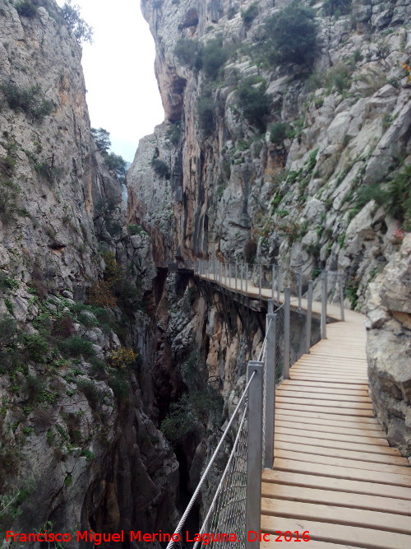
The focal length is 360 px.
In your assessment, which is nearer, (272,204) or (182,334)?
(272,204)

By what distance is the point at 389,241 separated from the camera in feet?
33.8

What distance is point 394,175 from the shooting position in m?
11.4

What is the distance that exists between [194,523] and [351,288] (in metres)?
12.8

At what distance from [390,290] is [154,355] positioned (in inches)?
1074

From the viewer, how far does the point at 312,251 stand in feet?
45.4

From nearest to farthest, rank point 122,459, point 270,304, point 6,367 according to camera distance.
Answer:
point 270,304
point 6,367
point 122,459

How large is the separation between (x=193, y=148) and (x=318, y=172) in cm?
2087

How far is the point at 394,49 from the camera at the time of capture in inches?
652

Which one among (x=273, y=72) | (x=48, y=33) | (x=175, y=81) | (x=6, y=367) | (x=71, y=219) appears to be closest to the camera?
(x=6, y=367)

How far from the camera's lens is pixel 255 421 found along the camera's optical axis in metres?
2.33

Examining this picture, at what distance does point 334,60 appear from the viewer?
20.9 m

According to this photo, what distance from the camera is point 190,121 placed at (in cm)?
3588

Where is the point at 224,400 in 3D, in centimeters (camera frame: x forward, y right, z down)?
(1638, 88, 573)

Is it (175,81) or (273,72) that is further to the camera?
(175,81)

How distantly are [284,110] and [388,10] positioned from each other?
22.6 ft

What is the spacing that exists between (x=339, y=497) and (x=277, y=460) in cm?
63

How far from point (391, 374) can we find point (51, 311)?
32.7 feet

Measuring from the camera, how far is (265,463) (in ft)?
10.6

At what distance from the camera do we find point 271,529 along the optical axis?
8.31 feet

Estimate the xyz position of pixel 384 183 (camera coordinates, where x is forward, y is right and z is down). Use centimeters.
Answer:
(1144, 569, -288)

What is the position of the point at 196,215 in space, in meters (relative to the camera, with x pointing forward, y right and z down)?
(32.19, -0.77, -5.30)

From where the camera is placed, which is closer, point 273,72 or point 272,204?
point 272,204
